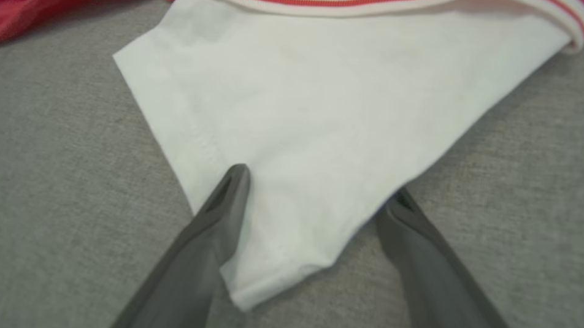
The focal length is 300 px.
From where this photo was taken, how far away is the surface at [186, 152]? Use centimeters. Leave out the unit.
10.9
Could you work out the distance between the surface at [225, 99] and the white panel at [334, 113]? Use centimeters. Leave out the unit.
4.2
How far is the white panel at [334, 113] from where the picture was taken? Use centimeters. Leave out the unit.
10.3
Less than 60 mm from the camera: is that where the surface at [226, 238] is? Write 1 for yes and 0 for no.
0
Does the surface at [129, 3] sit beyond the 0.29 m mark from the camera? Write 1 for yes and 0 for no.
0
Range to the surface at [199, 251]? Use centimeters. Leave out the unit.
7.5
